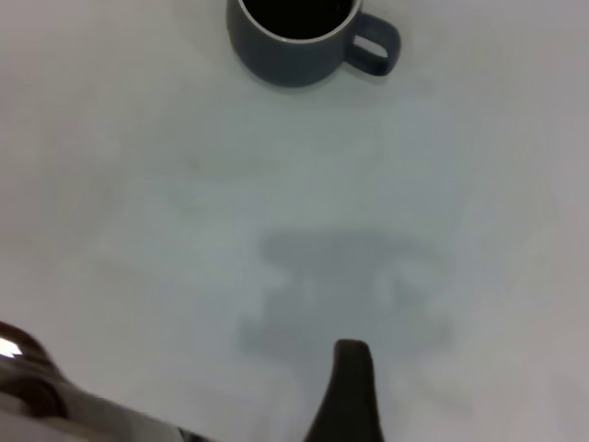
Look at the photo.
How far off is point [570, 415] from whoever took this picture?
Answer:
464 millimetres
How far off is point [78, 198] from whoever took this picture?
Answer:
427 millimetres
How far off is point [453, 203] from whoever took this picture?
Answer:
461 millimetres
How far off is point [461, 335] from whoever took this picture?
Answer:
456 millimetres
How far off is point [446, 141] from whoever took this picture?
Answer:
464 millimetres
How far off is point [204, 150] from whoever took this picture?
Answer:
440 millimetres
